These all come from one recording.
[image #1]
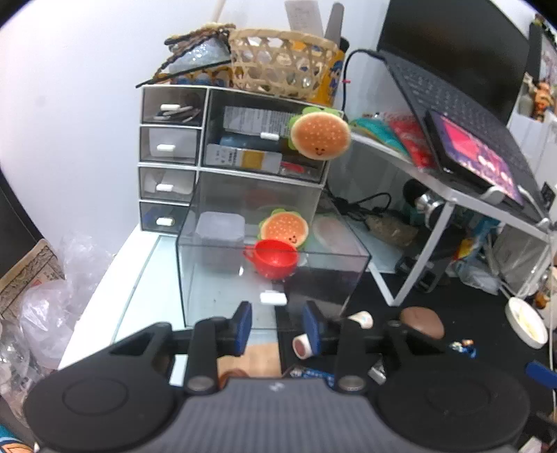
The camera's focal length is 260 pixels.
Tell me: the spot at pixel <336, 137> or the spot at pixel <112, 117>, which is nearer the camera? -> The spot at pixel <336, 137>.
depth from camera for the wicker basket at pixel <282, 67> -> Roughly 20.1 centimetres.
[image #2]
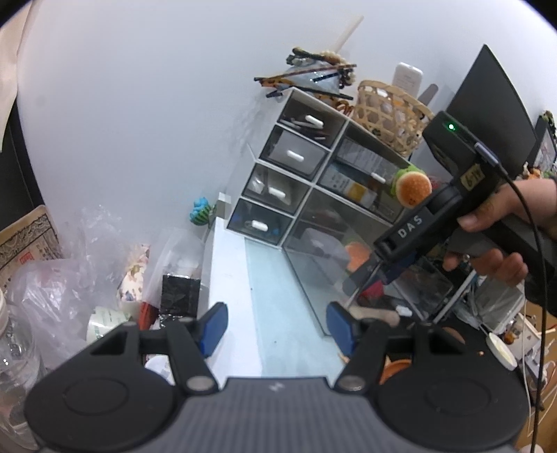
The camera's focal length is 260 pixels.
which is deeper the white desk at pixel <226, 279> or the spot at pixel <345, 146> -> The spot at pixel <345, 146>.
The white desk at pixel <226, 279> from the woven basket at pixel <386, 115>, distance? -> Roughly 25.7 centimetres.
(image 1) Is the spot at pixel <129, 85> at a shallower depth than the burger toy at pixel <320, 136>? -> Nope.
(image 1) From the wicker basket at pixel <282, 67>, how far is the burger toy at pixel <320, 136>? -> Roughly 8.0 centimetres.
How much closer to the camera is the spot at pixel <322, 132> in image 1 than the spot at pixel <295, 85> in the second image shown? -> 5.6 centimetres.
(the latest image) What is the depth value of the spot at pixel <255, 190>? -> Roughly 29.1 centimetres.
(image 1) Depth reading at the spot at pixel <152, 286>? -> Roughly 23.8 centimetres.
